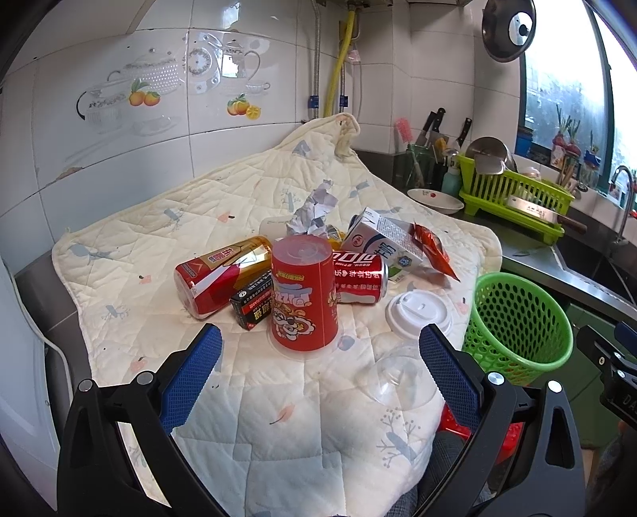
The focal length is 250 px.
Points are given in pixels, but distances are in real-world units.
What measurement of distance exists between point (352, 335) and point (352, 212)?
1.199 feet

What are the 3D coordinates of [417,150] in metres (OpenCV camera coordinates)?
(0.359, -0.398, 0.800)

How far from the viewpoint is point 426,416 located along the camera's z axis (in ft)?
0.607

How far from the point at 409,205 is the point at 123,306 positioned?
2.209ft

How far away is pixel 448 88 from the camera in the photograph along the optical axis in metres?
0.727

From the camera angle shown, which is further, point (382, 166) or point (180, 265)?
point (382, 166)

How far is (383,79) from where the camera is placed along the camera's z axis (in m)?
0.684

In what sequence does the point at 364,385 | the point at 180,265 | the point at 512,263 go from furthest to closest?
the point at 512,263, the point at 180,265, the point at 364,385

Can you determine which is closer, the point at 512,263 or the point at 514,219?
the point at 512,263

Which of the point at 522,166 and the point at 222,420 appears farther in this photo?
the point at 522,166

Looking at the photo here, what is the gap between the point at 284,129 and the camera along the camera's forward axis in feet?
1.964

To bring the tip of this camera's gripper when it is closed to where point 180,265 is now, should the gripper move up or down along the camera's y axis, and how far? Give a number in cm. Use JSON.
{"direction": "up", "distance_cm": 2.4}

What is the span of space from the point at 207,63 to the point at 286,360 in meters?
0.557

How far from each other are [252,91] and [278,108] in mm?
96

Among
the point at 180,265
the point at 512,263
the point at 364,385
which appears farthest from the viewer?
the point at 512,263

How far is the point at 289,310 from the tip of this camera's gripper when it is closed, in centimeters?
9.9

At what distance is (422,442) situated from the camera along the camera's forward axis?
0.537 ft

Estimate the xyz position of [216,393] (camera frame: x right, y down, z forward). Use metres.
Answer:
(-0.104, 0.137, 0.203)

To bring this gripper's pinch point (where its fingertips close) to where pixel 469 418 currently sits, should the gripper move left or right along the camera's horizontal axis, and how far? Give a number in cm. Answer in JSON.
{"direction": "right", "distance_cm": 4.9}

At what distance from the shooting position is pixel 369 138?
839 millimetres

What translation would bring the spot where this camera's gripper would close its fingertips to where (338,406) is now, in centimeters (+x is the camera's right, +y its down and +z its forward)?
(1.7, 10.6, 7.1)

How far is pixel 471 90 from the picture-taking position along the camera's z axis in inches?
26.46

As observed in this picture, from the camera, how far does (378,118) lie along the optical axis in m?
0.776

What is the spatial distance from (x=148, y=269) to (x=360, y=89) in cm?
87.1

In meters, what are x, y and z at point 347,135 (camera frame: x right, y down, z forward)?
(0.069, -0.312, 0.574)

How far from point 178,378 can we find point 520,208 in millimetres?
807

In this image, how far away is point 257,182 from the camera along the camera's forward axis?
0.530 metres
